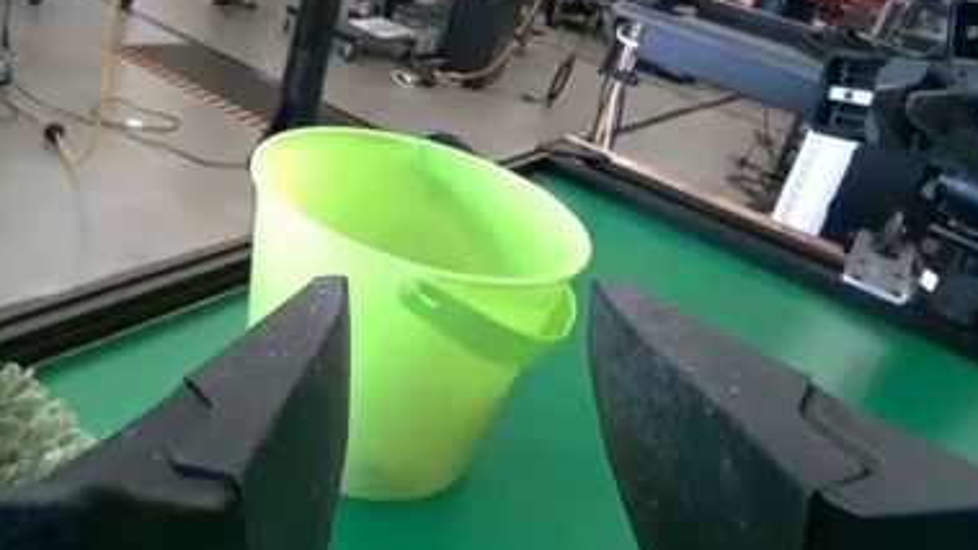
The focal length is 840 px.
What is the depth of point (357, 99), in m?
4.11
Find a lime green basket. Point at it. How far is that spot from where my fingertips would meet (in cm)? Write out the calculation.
Where the fingertips would meet: pixel (475, 315), depth ≈ 11.0 cm
Lime green basket: pixel (393, 213), depth ≈ 42.9 cm
Forward = object depth - fingertip depth = 42.9 - 11.0 = 31.9 cm
Right of the fingertips ≈ -1.2 cm
Down from the fingertips ≈ 0.3 cm
Straight-line distance = sqrt(forward^2 + right^2 + down^2) = sqrt(31.9^2 + (-1.2)^2 + 0.3^2) = 31.9 cm
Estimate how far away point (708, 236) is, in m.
0.78
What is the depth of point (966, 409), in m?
0.58
